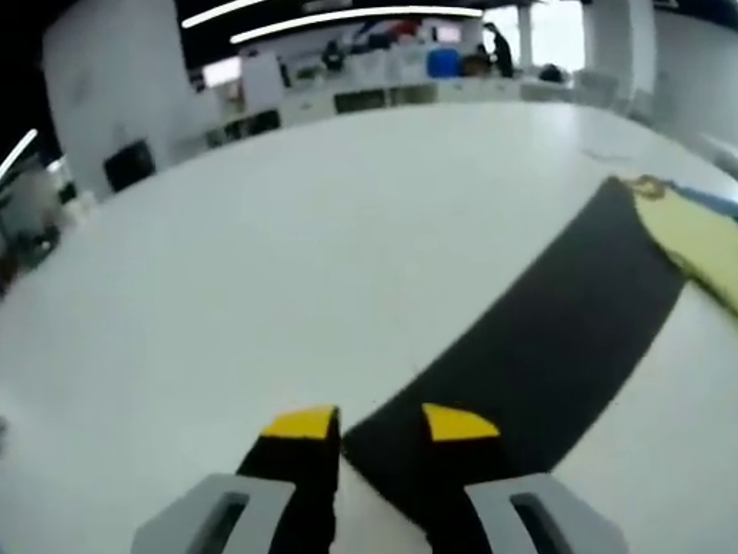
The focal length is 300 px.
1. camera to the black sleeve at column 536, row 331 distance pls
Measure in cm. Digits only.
16.9
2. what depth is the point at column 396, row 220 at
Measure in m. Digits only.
0.294
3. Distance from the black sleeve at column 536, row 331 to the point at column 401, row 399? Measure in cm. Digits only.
9.5
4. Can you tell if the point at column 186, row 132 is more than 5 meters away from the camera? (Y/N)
N
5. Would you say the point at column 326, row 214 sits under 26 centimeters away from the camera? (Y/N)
N
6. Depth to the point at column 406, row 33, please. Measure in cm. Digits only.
478.6
